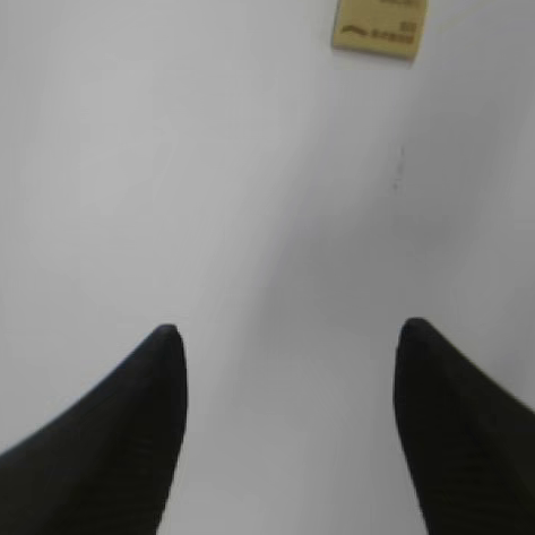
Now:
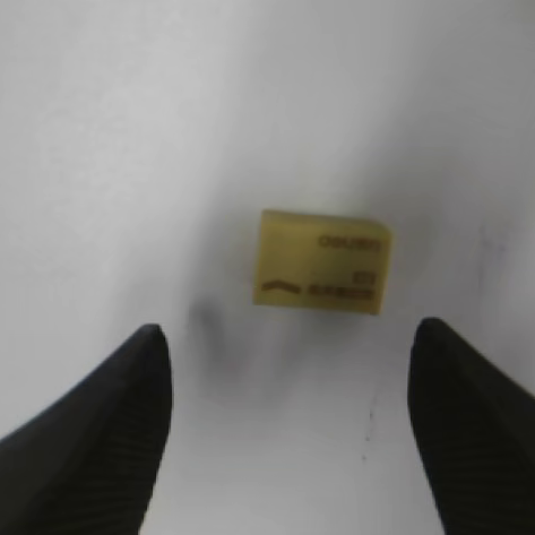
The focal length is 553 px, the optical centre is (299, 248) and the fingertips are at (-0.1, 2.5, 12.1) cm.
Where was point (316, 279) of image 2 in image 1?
[377, 25]
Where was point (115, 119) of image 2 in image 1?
out of view
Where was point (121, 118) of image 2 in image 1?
out of view
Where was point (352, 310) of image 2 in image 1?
[399, 50]
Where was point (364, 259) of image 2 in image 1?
[408, 12]
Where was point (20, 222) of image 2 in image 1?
out of view
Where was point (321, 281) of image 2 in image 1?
[380, 27]
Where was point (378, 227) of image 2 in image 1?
out of view
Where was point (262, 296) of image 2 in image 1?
[341, 36]
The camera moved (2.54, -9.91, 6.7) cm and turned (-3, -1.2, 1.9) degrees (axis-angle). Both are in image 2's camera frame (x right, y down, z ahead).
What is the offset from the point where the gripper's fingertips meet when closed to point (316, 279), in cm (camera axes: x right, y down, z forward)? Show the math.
Match in image 1: (377, 25)
Lens distortion: small
Without the rotation = (377, 25) rotated by (3, 1.2, -1.9) degrees = (383, -13)
Disparity in y = -13 - 279 = -292 px
Pixels from centre = -13 - 248 = -261 px
Depth = (focal length * move down - pixels from centre * move ahead) / disparity = (553 * (-9.91) - (-261) * 6.7) / (-292) = (-5480.23 - (-1748.7)) / (-292) = -3731.53 / (-292) = 12.8 cm
Right of the camera = (x - centre x) * depth / focal length = (316 - 299) * 12.8 / 553 = 0.4 cm
Down from the camera = (y - centre y) * depth / focal length = (279 - 248) * 12.8 / 553 = 0.7 cm
Offset = (right, down, depth) - fingertips = (0.4, 0.7, 12.8) - (-0.1, 2.5, 12.1) = (0.5, -1.8, 0.7) cm
Is that point where the fingertips would close? maybe
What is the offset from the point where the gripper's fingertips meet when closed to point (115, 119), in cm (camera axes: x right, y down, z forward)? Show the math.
Match in image 1: out of view, so can't triangulate
Depth by eye: about 12.8 cm
Right of the camera = (x - centre x) * depth / focal length = (115 - 299) * 12.8 / 553 = -4.3 cm
Down from the camera = (y - centre y) * depth / focal length = (119 - 248) * 12.8 / 553 = -3.0 cm
Offset = (right, down, depth) - fingertips = (-4.3, -3.0, 12.8) - (-0.1, 2.5, 12.1) = (-4.2, -5.5, 0.7) cm
Is that point where the fingertips would close? no
